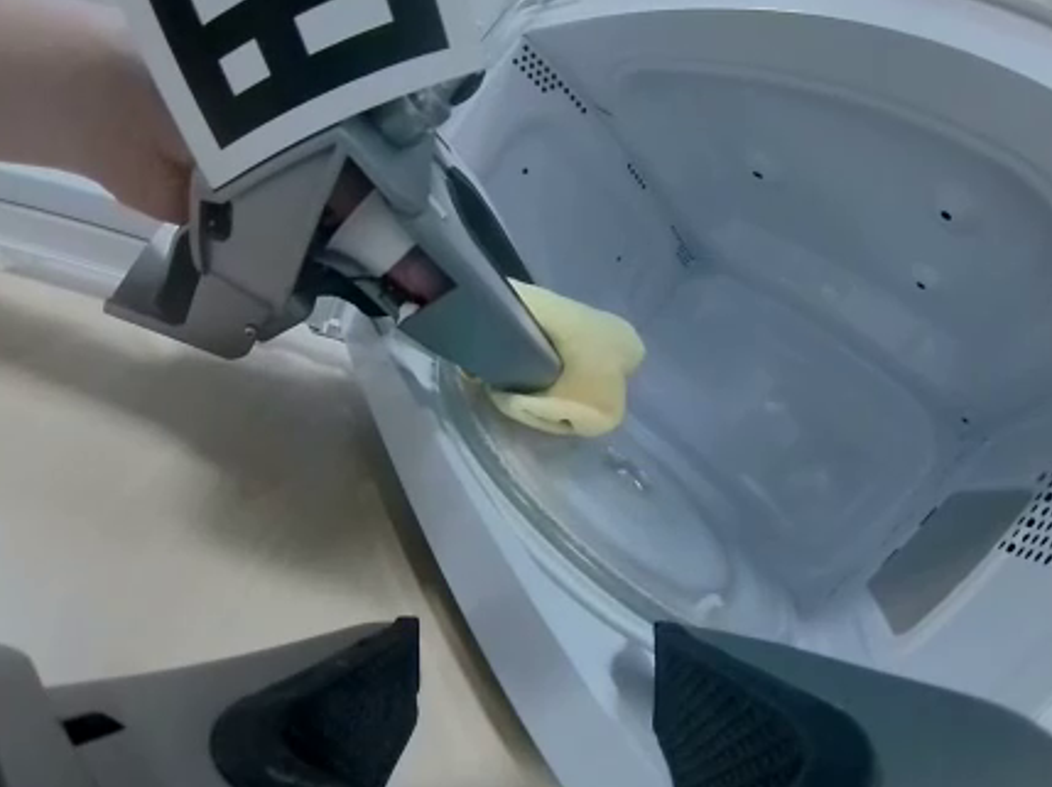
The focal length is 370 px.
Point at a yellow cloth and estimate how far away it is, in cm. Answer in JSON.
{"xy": [599, 346], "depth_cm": 16.1}
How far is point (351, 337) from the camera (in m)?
0.194
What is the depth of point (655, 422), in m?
0.348
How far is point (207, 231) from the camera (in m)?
0.068
